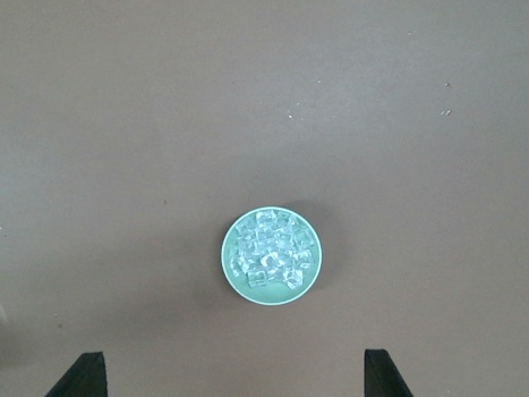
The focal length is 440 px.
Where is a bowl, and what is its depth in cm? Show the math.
Location: (231, 264)
Endpoints: (221, 255), (322, 255)
Size in the image = 322 − 221 = 101 px
Actual size ≈ 13.6 cm
Depth = focal length × actual size ÷ size in the image = 440 × 13.6 ÷ 101 = 59.2 cm
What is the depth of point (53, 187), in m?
0.635
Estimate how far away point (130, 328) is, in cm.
65.5
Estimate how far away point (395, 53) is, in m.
0.603
